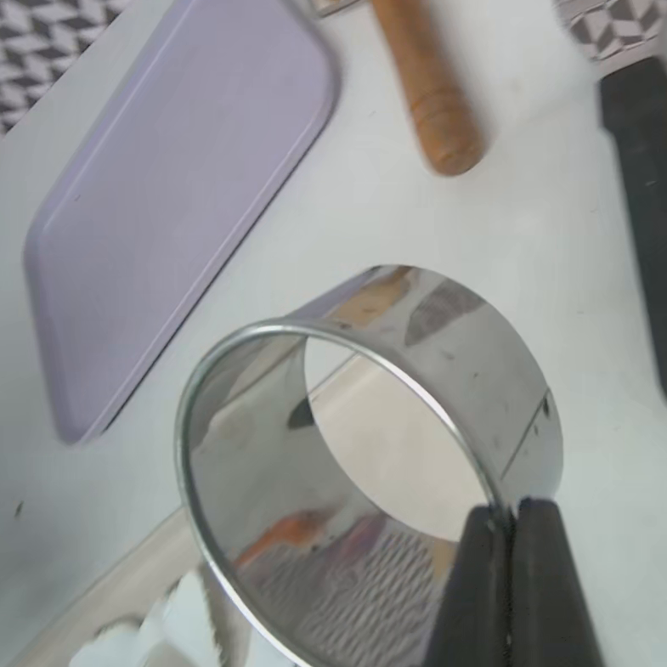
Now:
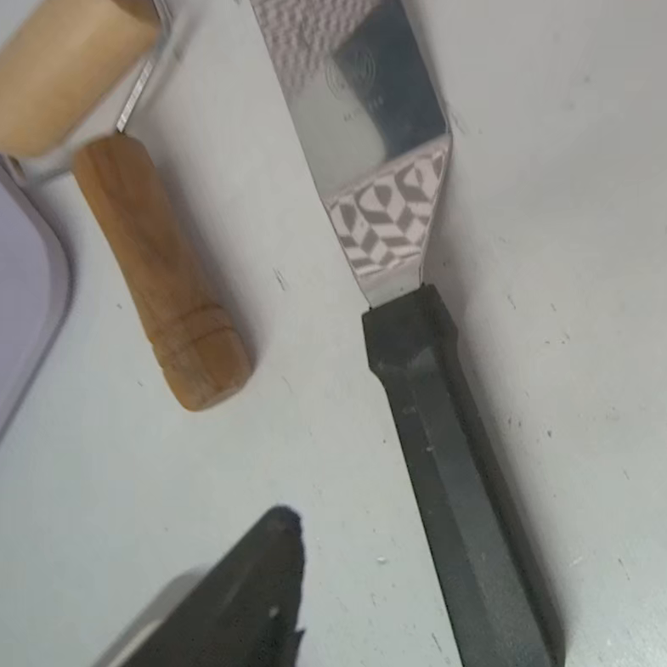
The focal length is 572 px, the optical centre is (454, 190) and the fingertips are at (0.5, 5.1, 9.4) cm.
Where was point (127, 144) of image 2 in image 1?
out of view
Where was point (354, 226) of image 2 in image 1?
[592, 26]
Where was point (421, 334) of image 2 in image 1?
[654, 88]
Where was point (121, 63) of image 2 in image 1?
out of view
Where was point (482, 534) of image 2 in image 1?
out of view
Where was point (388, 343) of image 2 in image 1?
[623, 96]
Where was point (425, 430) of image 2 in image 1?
[650, 167]
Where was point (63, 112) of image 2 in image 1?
out of view
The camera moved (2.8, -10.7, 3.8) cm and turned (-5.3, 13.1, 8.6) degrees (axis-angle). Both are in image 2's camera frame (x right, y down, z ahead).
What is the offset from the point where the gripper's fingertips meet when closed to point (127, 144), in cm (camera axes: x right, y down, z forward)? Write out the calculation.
Match in image 1: out of view, so can't triangulate
Estimated depth ≈ 24.3 cm
Right of the camera = (x − centre x) × depth ÷ focal length = (127 − 454) × 24.3 ÷ 572 = -13.9 cm
Down from the camera = (y − centre y) × depth ÷ focal length = (144 − 190) × 24.3 ÷ 572 = -2.0 cm
Offset = (right, down, depth) − fingertips = (-13.9, -2.0, 24.3) − (0.5, 5.1, 9.4) = (-14.4, -7.1, 14.9) cm
Is that point where the fingertips would close? no
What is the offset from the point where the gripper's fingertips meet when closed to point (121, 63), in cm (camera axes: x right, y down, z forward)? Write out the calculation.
Match in image 1: out of view, so can't triangulate
Estimated depth ≈ 25.3 cm
Right of the camera ≈ -14.8 cm
Down from the camera ≈ -5.3 cm
Offset = (right, down, depth) − fingertips = (-14.8, -5.3, 25.3) − (0.5, 5.1, 9.4) = (-15.3, -10.4, 15.9) cm
Is that point where the fingertips would close? no
